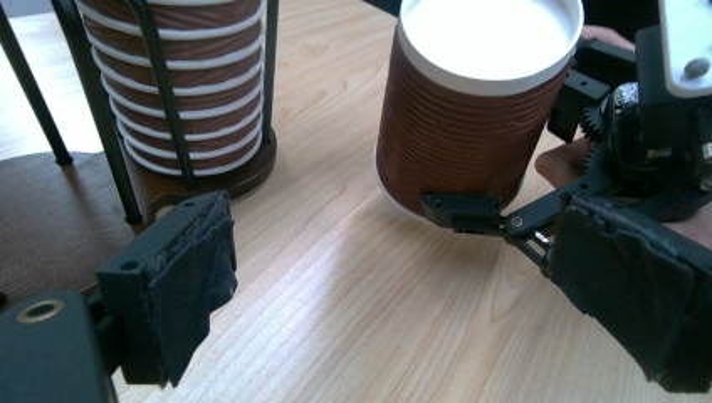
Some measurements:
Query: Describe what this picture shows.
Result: A gripper's dark padded jaws are in the foreground while another black mechanical gripper holds a ribbed brown paper cup upside down, next to a dark rack holding a stack of similar cups.
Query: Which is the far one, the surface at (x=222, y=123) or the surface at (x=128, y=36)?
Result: surface at (x=222, y=123)
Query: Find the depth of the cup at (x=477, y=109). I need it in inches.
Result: 5.6
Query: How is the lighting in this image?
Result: Bright, with glare at the upper left
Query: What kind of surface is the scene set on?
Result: A light wood-grain tabletop
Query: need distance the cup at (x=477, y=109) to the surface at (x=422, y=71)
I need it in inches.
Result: 1.0
